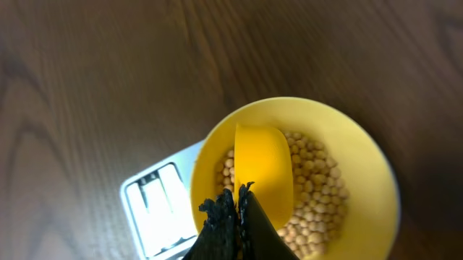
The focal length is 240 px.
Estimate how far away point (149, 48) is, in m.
0.284
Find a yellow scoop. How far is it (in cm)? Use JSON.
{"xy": [262, 158], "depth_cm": 11.9}
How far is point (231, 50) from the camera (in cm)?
27.0
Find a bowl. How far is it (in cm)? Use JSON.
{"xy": [291, 114], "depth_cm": 16.6}
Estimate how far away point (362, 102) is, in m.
0.235
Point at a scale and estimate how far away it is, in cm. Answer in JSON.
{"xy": [155, 191], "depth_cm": 21.4}
